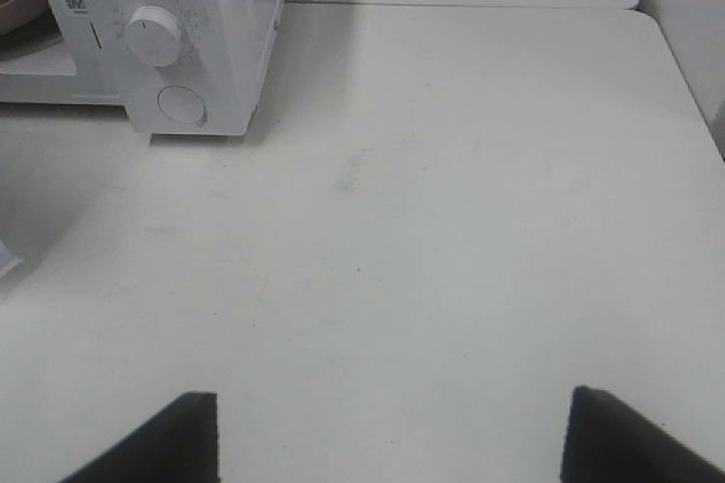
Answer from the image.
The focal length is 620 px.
Query: Were the round knob at (153, 31) moved across to the gripper's other side, would it appear left of the gripper in the image?
[A] no
[B] yes
Result: A
Query: Rejecting the object shown higher in the frame, which of the round knob at (153, 31) or the round button at (181, 104) would be chosen?
[A] the round button
[B] the round knob
Result: A
Query: To drop the round knob at (153, 31) out of the shot soonest, which way should the camera pan, left or right?
[A] right
[B] left
Result: A
Query: Once the picture is rotated 180 degrees, which would have the smaller top-origin y pixel value, the round button at (181, 104) or the round knob at (153, 31)?
[A] the round knob
[B] the round button
Result: B
Query: If an object sitting exactly at the photo's centre swapped places with the round button at (181, 104), which way would the round button at (181, 104) move, left or right?
[A] left
[B] right
Result: B
Query: If a tag for the gripper must sit beside it facing the round button at (181, 104), should it go on the gripper's left or right side?
[A] left
[B] right
Result: A
